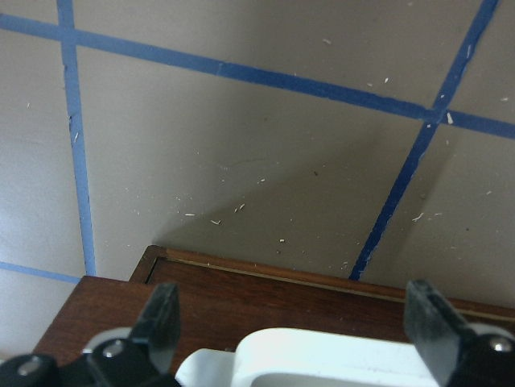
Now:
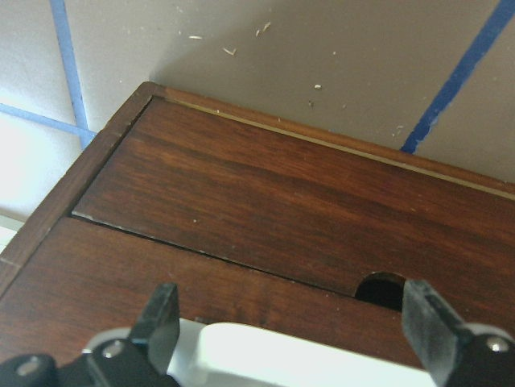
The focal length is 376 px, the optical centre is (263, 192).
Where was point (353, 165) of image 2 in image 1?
[315, 296]
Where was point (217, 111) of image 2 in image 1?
[208, 264]
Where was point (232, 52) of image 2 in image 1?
[218, 222]
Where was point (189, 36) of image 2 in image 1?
[185, 214]
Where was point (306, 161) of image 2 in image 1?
[279, 298]
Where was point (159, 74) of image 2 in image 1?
[160, 239]
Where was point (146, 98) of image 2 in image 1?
[152, 261]
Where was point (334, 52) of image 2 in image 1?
[291, 219]
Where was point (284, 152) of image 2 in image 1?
[262, 293]
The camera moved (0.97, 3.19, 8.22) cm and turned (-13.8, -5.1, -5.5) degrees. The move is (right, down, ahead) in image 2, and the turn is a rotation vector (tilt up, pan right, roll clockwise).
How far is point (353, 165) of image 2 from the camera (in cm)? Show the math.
Same point in image 1: (315, 296)
Lens distortion: small
Corrected for the turn = (315, 296) rotated by (13.8, 5.1, 5.5) degrees = (341, 210)
Disparity in y = 210 - 165 = 45 px
Pixels from centre = 210 - 192 = 18 px
Depth = (focal length * move down - pixels from centre * move ahead) / disparity = (376 * 3.19 - 18 * 8.22) / 45 = (1199.44 - 147.96) / 45 = 1051.48 / 45 = 23.4 cm
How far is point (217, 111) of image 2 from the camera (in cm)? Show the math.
Same point in image 1: (208, 264)
Lens distortion: small
Corrected for the turn = (208, 264) rotated by (13.8, 5.1, 5.5) degrees = (240, 169)
Disparity in y = 169 - 111 = 58 px
Pixels from centre = 169 - 192 = -23 px
Depth = (focal length * move down - pixels from centre * move ahead) / disparity = (376 * 3.19 - (-23) * 8.22) / 58 = (1199.44 - (-189.06)) / 58 = 1388.5 / 58 = 23.9 cm
